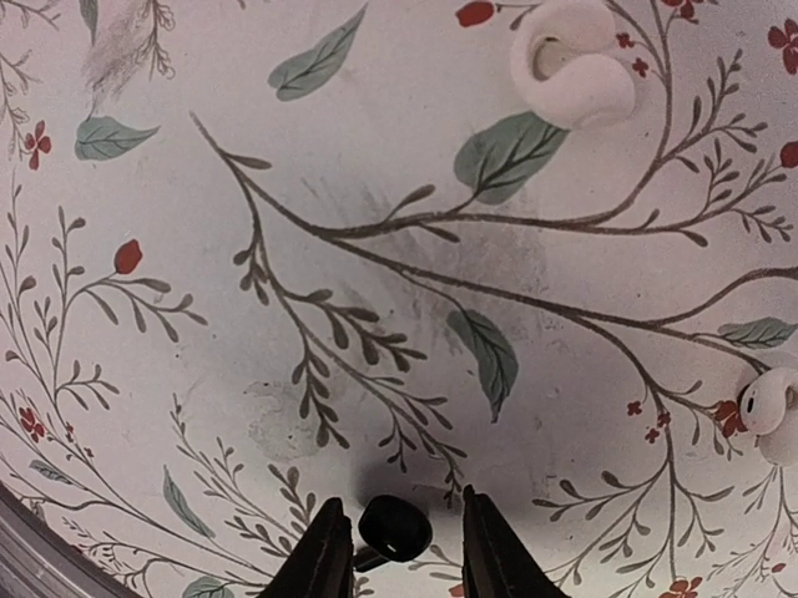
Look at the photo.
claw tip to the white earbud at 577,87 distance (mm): 98
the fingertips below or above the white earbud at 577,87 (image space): below
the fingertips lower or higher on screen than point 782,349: lower
